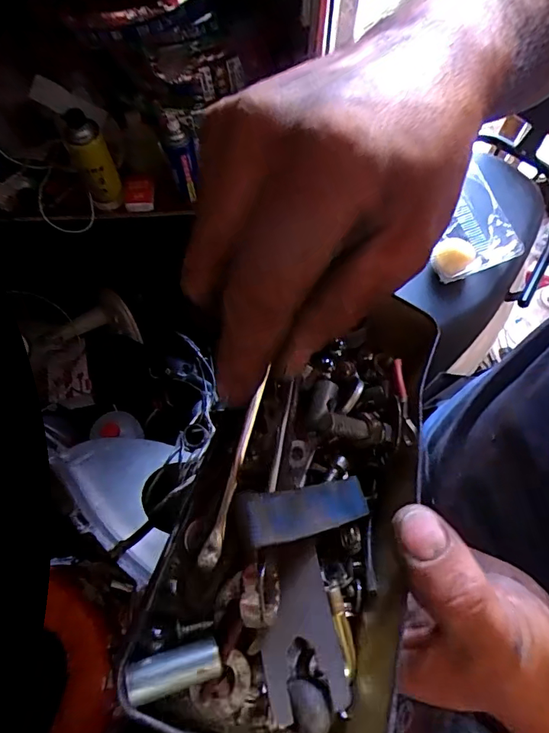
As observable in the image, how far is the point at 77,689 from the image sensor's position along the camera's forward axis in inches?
29.45

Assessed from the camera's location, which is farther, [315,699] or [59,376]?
[59,376]

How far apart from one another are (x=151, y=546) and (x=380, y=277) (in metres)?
0.403

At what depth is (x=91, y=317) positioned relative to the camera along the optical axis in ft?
4.339

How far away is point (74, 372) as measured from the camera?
1317 millimetres

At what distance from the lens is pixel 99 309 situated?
4.359 ft

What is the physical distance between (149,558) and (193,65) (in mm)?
795

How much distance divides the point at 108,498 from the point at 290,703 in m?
0.373

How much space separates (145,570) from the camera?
440 millimetres

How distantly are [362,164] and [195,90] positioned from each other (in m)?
0.861

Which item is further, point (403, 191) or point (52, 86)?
point (52, 86)

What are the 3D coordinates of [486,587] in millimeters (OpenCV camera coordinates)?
(69, 71, 149)

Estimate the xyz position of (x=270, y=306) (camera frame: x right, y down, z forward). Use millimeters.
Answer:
(-1, -18, 134)

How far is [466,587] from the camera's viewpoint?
0.148 metres

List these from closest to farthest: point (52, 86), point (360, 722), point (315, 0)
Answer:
point (360, 722)
point (315, 0)
point (52, 86)

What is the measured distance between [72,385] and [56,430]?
5.17 inches

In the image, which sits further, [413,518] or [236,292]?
[413,518]

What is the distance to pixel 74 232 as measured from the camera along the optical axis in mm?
948

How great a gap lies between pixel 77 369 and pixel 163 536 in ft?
3.214

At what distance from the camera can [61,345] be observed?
131.9cm

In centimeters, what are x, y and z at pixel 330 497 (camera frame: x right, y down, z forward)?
(2.3, 5.3, 18.7)

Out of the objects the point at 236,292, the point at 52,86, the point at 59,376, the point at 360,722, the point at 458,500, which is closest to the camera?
the point at 236,292

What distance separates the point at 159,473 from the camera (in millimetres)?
523
